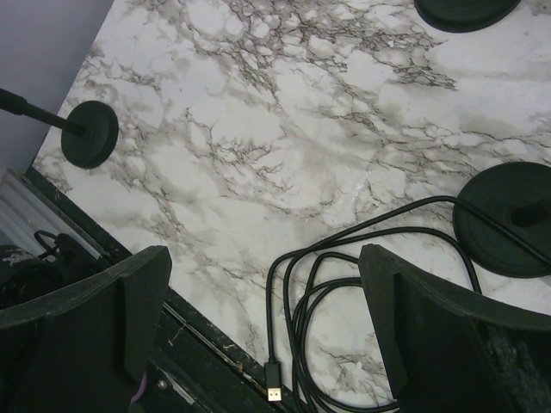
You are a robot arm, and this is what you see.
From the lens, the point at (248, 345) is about 405 millimeters away.
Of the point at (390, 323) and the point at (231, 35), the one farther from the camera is the point at (231, 35).
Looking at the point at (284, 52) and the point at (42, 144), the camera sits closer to the point at (284, 52).
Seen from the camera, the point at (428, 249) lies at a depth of 346 millimeters.
